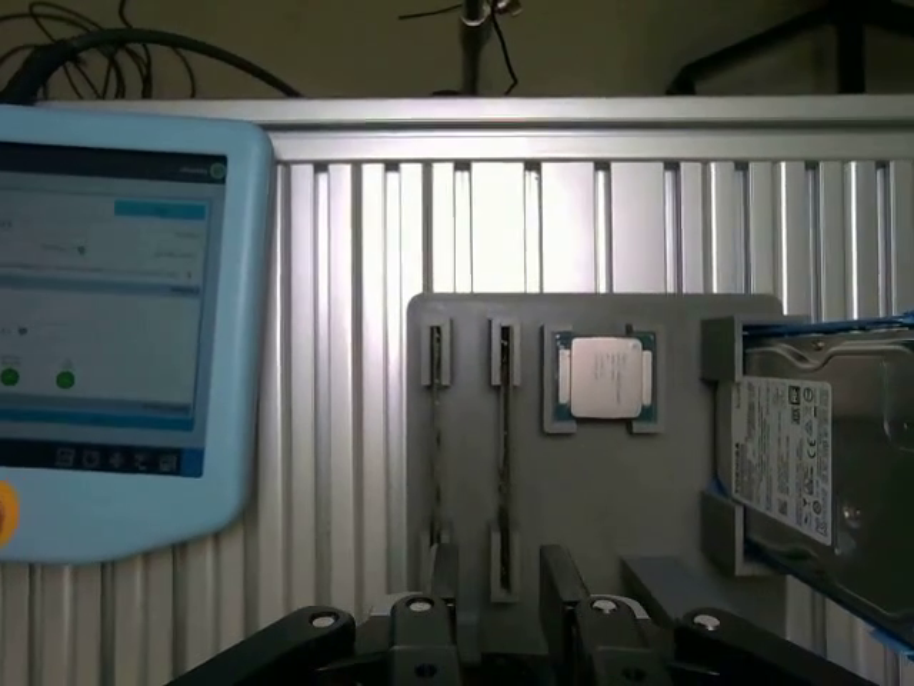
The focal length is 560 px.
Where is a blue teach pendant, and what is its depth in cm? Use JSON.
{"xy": [116, 329], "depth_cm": 28.4}
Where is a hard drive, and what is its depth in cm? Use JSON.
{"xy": [821, 458], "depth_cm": 21.4}
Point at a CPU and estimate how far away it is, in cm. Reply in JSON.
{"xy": [603, 378], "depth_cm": 29.4}
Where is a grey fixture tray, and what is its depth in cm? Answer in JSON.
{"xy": [600, 500], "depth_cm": 30.6}
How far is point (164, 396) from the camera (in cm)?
28.3
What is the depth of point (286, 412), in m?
0.316
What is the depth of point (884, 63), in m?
1.154
